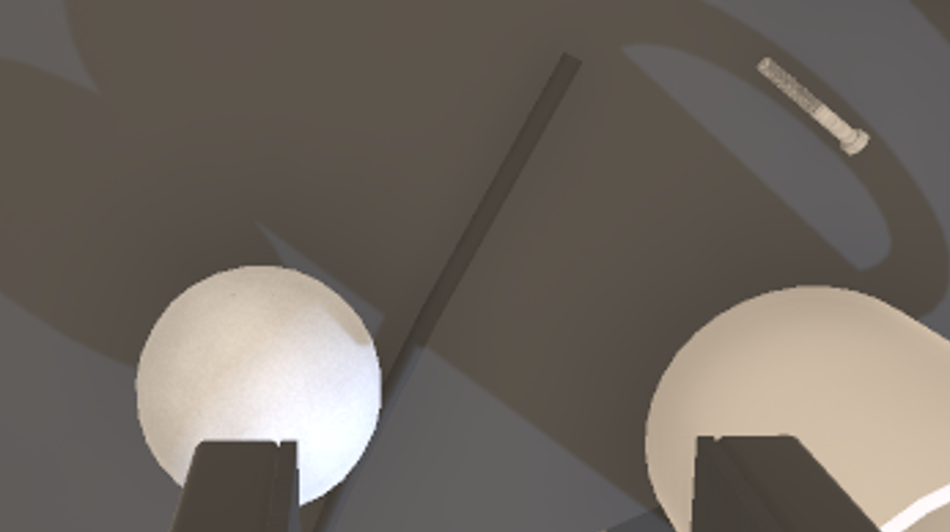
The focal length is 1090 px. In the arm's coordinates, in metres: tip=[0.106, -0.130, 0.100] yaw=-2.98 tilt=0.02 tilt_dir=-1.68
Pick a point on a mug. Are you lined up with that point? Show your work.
Mug: pixel (943, 437)
Going straight down, the gripper lands at: (421, 249)
Gap right in the image: about 0.087 m
Gap up in the image: about -0.013 m
Image right, in the arm's axes = (cos(yaw), sin(yaw)) = (cos(-2.98), sin(-2.98)) = (-0.987, -0.161)
Image up, in the arm's axes = (-sin(yaw), cos(yaw)) = (0.161, -0.987)
Move = gap right * image right + gap up * image up = 0.087 * (-0.987, -0.161) + (-0.013) * (0.161, -0.987) = (-0.088, -0.001) m
New position = tip + move = (0.106, -0.130) + (-0.088, -0.001) = (0.018, -0.131) m
Distance to move = sqrt((-0.088)^2 + (-0.001)^2) = 0.088 m
Lined up (within 0.02 m)? 0.088 >= 0.02, so no
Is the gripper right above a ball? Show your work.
Ball: pixel (262, 374)
Going straight down, the gripper lands at: (421, 249)
Gap right in the image: about -0.036 m
Gap up in the image: about -0.012 m
Image right, in the arm's axes = (cos(yaw), sin(yaw)) = (cos(-2.98), sin(-2.98)) = (-0.987, -0.161)
Image up, in the arm's axes = (-sin(yaw), cos(yaw)) = (0.161, -0.987)
Move = gap right * image right + gap up * image up = -0.036 * (-0.987, -0.161) + (-0.012) * (0.161, -0.987) = (0.034, 0.018) m
New position = tip + move = (0.106, -0.130) + (0.034, 0.018) = (0.140, -0.112) m
Distance to move = sqrt(0.034^2 + 0.018^2) = 0.038 m
Lined up (within 0.02 m)? 0.038 >= 0.02, so no
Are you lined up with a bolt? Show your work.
Bolt: pixel (819, 111)
Going straight down, the gripper lands at: (421, 249)
Gap right in the image: about 0.096 m
Gap up in the image: about 0.035 m
Image right, in the arm's axes = (cos(yaw), sin(yaw)) = (cos(-2.98), sin(-2.98)) = (-0.987, -0.161)
Image up, in the arm's axes = (-sin(yaw), cos(yaw)) = (0.161, -0.987)
Move = gap right * image right + gap up * image up = 0.096 * (-0.987, -0.161) + 0.035 * (0.161, -0.987) = (-0.089, -0.050) m
New position = tip + move = (0.106, -0.130) + (-0.089, -0.050) = (0.017, -0.180) m
Distance to move = sqrt((-0.089)^2 + (-0.050)^2) = 0.102 m
Lined up (within 0.02 m)? 0.102 >= 0.02, so no
